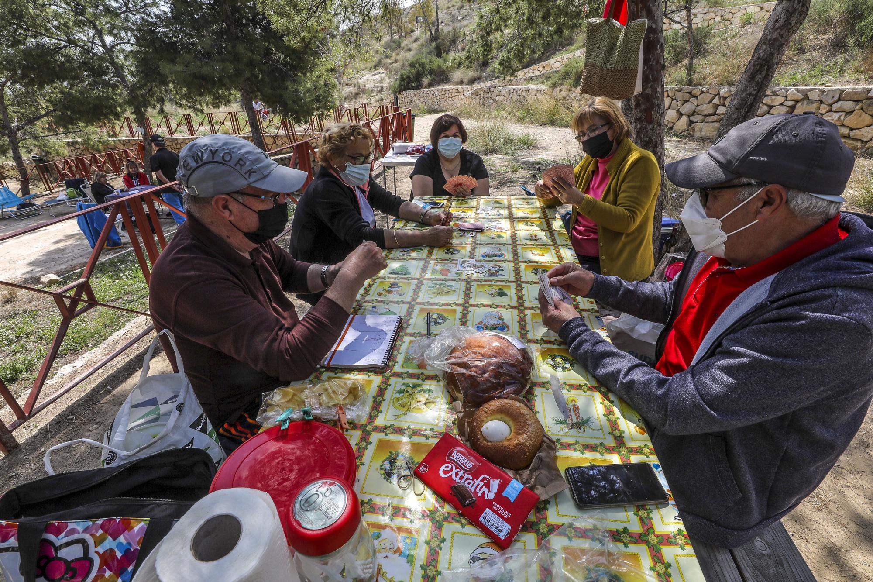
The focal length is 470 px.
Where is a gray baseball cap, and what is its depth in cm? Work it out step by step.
Position in the image: (774, 156)
Edge pixels: (664, 168), (853, 154)
Size in the image = √((853 − 664)² + (168 − 154)²) = 190 px
True size ≈ 32.4 cm
Depth = focal length × true size / size in the image = 470 × 32.4 / 190 = 80.1 cm
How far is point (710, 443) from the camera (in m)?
0.874
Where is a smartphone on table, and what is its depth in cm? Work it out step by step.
Position in the image: (614, 485)
Edge pixels: (566, 481), (662, 487)
Size in the image = √((662 − 566)² + (487 − 481)²) = 96 px
True size ≈ 15.6 cm
Depth = focal length × true size / size in the image = 470 × 15.6 / 96 = 76.4 cm
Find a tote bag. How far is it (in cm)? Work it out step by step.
Position in the image: (154, 418)
Edge pixels: (46, 471), (196, 399)
Size in the image = √((196 − 46)² + (471 − 399)²) = 166 px
True size ≈ 33.6 cm
Depth = focal length × true size / size in the image = 470 × 33.6 / 166 = 95.1 cm
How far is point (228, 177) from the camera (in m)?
1.041
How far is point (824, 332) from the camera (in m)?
0.724
